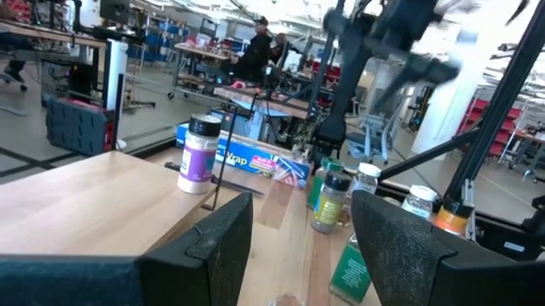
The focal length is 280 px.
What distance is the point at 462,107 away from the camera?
377.4 centimetres

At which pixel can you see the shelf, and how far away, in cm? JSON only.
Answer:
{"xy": [85, 195], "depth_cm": 33.1}

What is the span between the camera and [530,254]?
696mm

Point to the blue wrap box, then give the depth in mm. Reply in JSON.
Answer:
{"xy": [255, 160], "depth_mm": 652}

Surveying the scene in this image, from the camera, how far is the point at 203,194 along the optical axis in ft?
1.354

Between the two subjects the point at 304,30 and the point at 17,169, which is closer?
the point at 17,169

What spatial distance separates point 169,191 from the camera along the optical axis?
39.2cm

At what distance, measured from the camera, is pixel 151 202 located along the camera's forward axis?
355mm

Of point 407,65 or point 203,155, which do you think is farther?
point 203,155

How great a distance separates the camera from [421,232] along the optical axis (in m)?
0.069

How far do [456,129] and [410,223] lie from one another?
15.084ft

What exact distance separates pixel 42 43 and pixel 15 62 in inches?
13.02

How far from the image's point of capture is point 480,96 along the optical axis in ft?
13.188

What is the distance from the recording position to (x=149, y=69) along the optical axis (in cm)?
454.9

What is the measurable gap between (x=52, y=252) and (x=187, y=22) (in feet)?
15.884

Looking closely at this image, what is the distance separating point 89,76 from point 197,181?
3.479 m

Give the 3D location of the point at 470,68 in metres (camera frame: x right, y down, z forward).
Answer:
(2.616, -1.166, 3.642)

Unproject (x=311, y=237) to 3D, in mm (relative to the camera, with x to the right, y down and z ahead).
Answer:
(61, 136, 456)

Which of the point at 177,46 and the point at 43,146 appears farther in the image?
the point at 177,46
